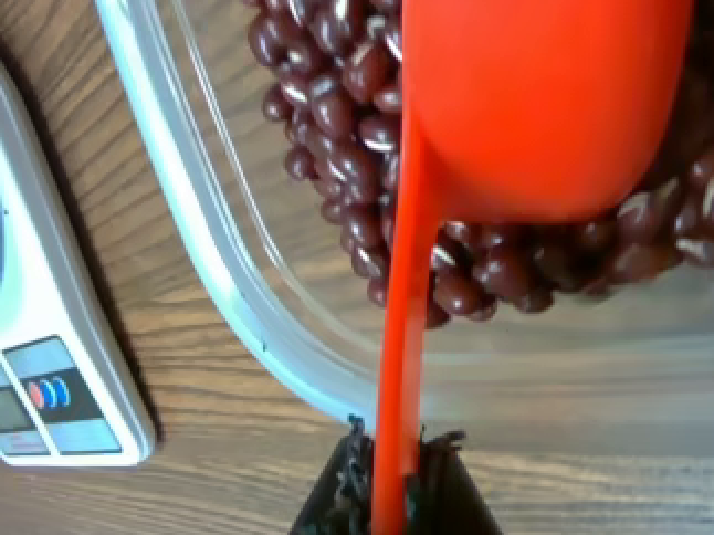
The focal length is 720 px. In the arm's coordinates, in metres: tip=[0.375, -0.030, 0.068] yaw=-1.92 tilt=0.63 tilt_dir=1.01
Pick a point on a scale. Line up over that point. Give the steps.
Scale: at (29, 348)
Where the gripper would land: (622, 288)
Error right in the image ~ -0.243 m
Error up in the image ~ -0.083 m
Image right, in the arm's axes = (cos(yaw), sin(yaw)) = (cos(-1.92), sin(-1.92)) = (-0.342, -0.940)
Image up, in the arm's axes = (-sin(yaw), cos(yaw)) = (0.940, -0.342)
Move = error right * image right + error up * image up = -0.243 * (-0.342, -0.940) + (-0.083) * (0.940, -0.342) = (0.005, 0.257) m
Goal = tip + move = (0.375, -0.030) + (0.005, 0.257) = (0.380, 0.227) m
Distance to move = sqrt(0.005**2 + 0.257**2) = 0.257 m
Already lined up (within 0.02 m)? 0.257 >= 0.02, so no
